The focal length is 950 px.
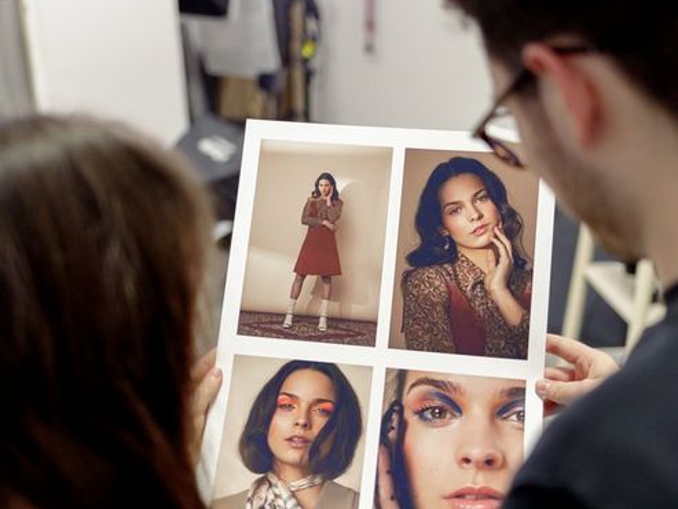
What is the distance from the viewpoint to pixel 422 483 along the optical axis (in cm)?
101

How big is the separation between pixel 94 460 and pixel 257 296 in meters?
0.45

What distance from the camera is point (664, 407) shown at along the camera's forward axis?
1.73ft

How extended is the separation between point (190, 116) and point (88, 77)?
28.3 inches

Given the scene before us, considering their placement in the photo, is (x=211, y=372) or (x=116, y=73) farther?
(x=116, y=73)

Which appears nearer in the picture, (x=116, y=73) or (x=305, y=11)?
(x=116, y=73)

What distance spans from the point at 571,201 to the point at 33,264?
1.21 feet

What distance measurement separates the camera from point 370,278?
42.3 inches

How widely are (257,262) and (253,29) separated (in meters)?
2.00

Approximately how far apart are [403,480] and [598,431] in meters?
0.51

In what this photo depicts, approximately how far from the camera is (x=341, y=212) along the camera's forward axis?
1.09 meters

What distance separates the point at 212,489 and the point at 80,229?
20.1 inches

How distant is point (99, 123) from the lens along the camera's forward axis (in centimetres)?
64

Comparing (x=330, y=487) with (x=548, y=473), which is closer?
(x=548, y=473)

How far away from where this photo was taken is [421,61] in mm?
3755

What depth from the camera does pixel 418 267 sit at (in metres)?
1.07

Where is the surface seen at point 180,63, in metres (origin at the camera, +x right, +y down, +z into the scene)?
(-0.44, -0.54, 2.74)

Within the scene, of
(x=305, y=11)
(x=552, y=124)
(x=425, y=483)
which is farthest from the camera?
(x=305, y=11)

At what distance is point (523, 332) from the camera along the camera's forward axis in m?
1.04

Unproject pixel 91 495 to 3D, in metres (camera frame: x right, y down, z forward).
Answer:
(-0.16, 0.16, 0.64)

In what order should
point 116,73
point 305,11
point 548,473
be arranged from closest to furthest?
point 548,473
point 116,73
point 305,11

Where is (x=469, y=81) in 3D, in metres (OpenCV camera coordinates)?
(0.50, -0.66, 3.63)

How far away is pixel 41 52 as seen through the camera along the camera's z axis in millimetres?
2368
